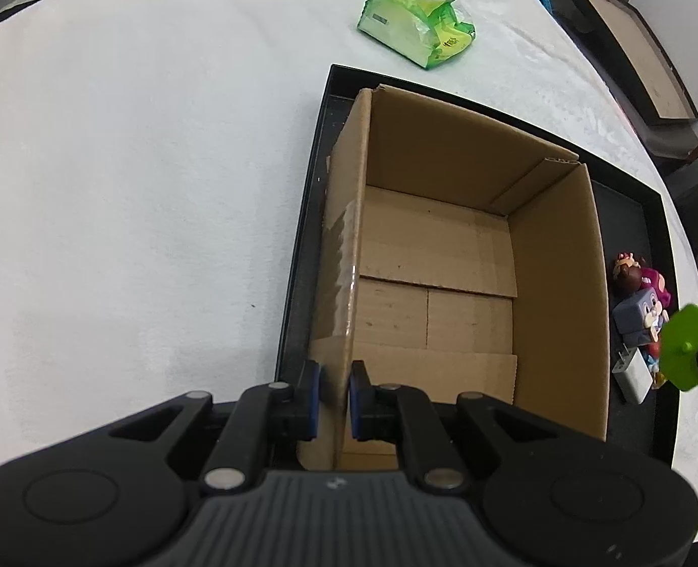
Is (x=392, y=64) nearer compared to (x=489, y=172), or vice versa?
(x=489, y=172)

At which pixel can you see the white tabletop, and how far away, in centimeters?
[112, 171], 23.8 centimeters

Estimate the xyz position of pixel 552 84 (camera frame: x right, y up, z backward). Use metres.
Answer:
(0.270, 0.259, -0.388)

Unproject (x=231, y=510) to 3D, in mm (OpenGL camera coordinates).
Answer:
(-18, -36, -50)

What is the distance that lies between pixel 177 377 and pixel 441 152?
0.709 feet

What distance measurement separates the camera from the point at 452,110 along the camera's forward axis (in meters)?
0.186

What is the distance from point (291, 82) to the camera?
0.295 meters

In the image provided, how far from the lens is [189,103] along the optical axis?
0.880 ft

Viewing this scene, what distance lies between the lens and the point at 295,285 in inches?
9.16

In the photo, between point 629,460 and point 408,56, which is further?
point 408,56

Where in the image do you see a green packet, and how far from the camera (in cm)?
(415,29), 30.2 cm

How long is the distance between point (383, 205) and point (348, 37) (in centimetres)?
21.6

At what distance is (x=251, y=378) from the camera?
0.722 ft

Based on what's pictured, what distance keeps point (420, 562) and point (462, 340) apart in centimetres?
22.0

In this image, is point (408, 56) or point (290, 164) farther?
point (408, 56)

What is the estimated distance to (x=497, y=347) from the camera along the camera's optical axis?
253 mm

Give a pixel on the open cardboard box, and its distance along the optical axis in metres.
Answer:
[556,297], 0.221 metres

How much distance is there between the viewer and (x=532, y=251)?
250mm

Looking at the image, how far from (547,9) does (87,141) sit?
753 millimetres

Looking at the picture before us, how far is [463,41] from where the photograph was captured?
13.88 inches
